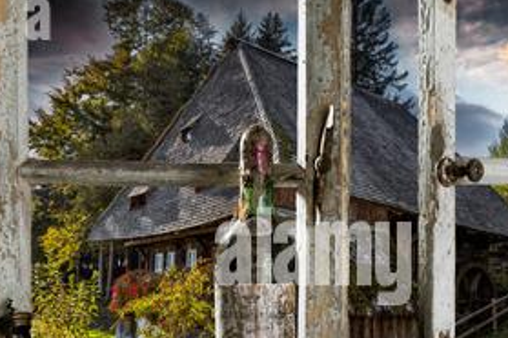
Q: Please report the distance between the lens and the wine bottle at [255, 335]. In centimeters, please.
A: 105.6 cm
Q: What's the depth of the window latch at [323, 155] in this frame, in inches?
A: 44.3 in
